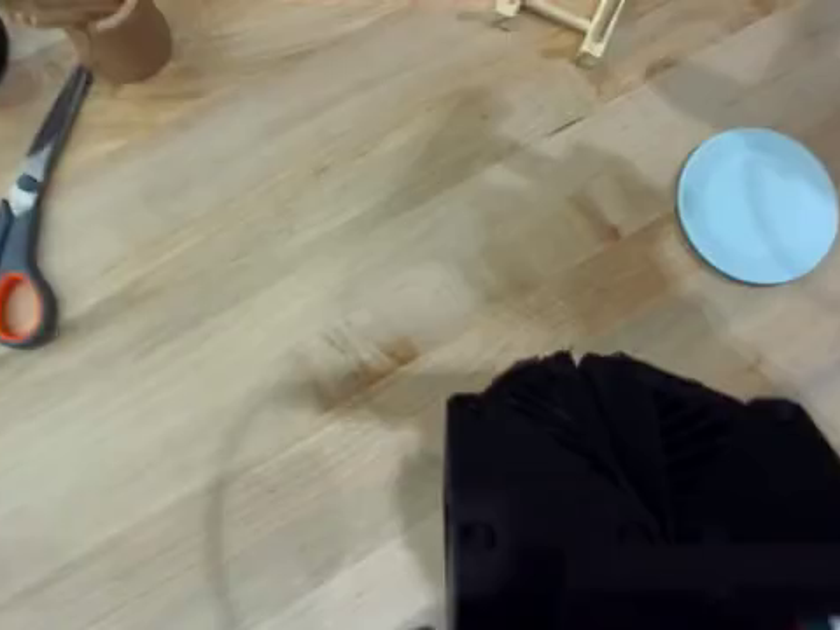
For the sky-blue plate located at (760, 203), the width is 0.117m.
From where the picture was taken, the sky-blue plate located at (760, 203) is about 0.450m away.
